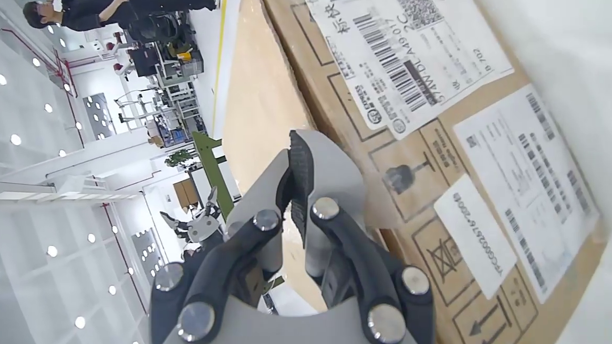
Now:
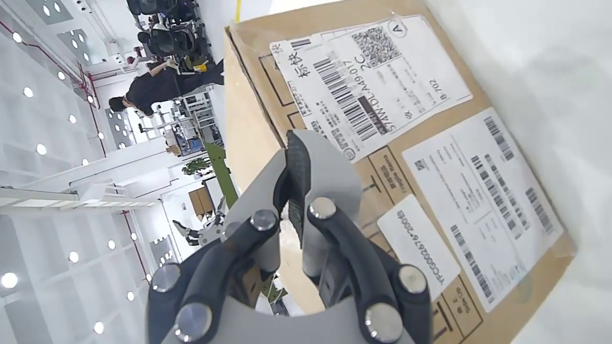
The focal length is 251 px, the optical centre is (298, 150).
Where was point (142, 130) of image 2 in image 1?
[122, 120]
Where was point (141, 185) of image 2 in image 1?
[121, 177]
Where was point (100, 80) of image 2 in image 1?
[77, 67]
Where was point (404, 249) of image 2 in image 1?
[463, 237]
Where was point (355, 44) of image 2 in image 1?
[397, 2]
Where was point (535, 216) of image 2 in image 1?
[576, 199]
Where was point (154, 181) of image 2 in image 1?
[136, 173]
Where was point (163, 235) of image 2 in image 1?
[145, 228]
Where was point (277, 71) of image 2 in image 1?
[312, 23]
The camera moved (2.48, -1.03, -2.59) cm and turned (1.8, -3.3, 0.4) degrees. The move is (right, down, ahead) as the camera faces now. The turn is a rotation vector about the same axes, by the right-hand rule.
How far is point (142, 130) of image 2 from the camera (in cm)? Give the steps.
In image 1: (122, 120)
Lens distortion: small
Corrected for the turn = (122, 120) rotated by (-1.8, 3.3, -0.4) degrees = (143, 130)
Parallax in x = 143 - 142 = 1 px, too small to triangulate
Depth by eye ≈ 594.9 cm
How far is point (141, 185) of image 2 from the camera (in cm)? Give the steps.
In image 1: (121, 177)
Lens distortion: small
Corrected for the turn = (121, 177) rotated by (-1.8, 3.3, -0.4) degrees = (141, 185)
Parallax in x = 141 - 141 = 0 px, too small to triangulate
Depth by eye ≈ 637.6 cm
